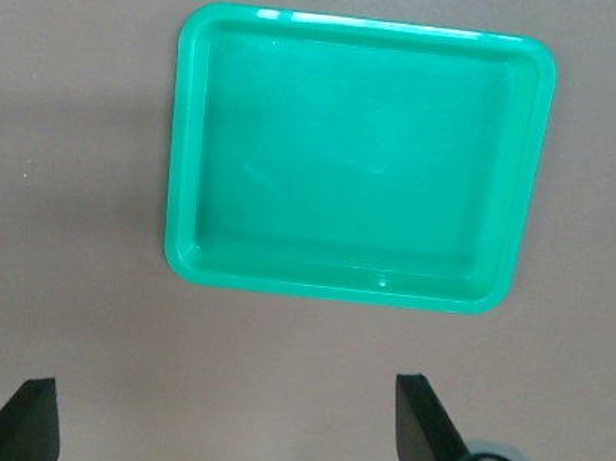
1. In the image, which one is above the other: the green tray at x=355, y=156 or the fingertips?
the green tray at x=355, y=156
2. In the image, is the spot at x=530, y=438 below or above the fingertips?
below
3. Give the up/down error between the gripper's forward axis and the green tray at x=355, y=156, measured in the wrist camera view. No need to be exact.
0.03 m up
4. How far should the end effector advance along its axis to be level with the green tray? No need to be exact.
0.39 m
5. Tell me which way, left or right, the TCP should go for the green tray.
right
